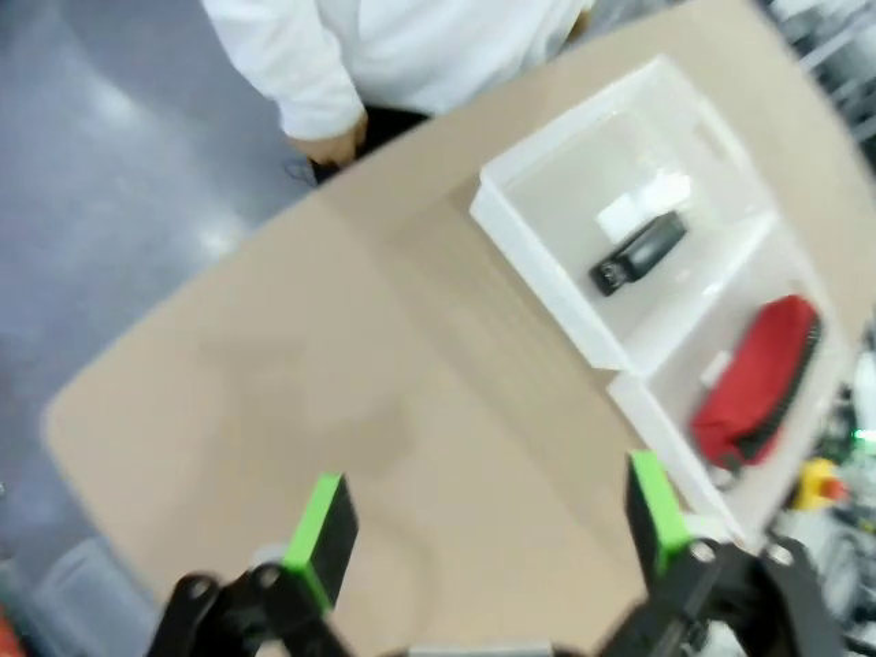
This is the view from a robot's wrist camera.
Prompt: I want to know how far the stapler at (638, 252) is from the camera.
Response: Close to 44.0 cm.

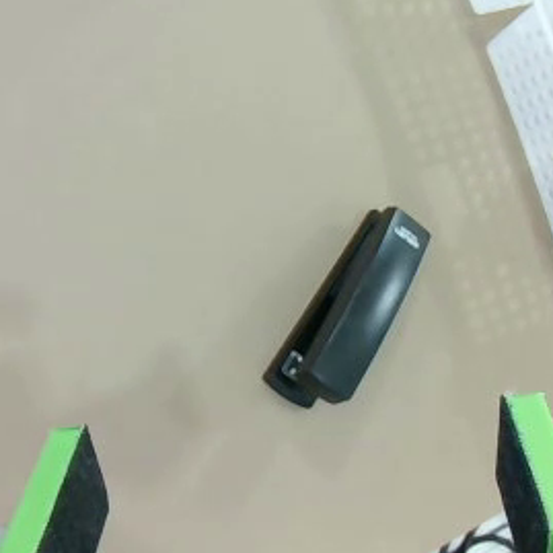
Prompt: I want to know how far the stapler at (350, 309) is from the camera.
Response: Close to 37.7 cm.

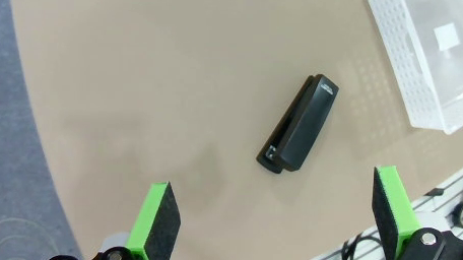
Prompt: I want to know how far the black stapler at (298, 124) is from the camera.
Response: Close to 37.7 cm.

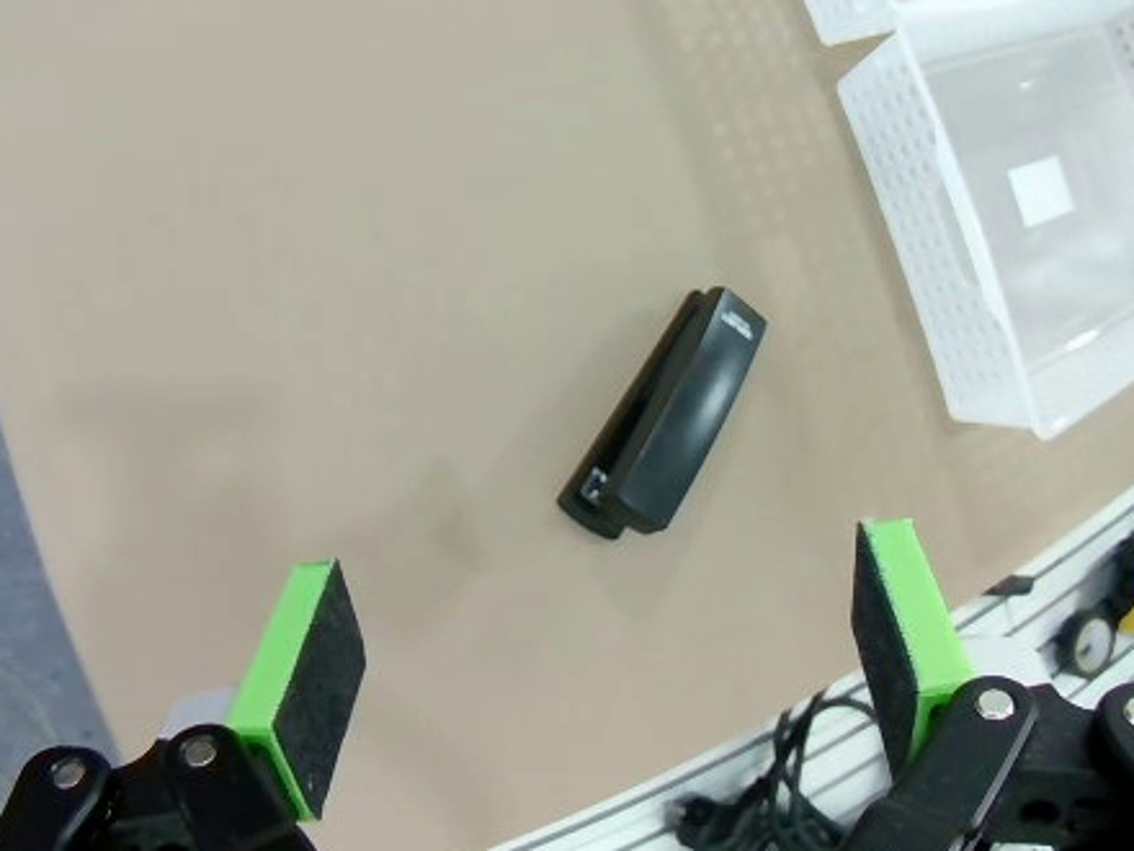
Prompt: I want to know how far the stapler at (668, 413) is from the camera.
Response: Close to 37.8 cm.

